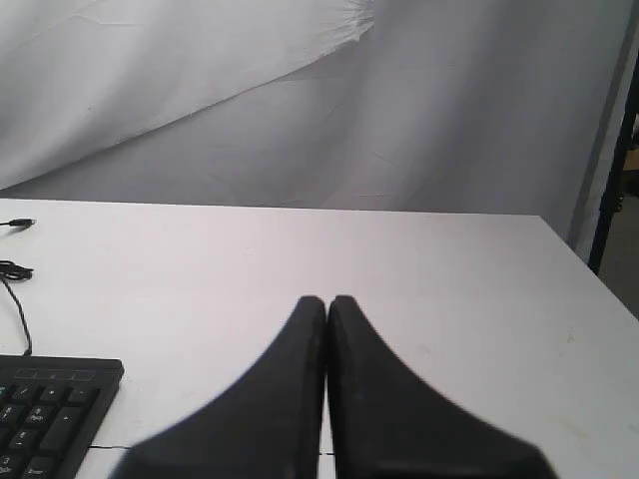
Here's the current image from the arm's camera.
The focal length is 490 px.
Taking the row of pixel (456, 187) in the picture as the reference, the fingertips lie below it.
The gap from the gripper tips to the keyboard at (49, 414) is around 29 cm.
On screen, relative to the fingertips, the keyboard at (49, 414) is lower.
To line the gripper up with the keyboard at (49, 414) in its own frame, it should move 18 cm to the left and 16 cm down.
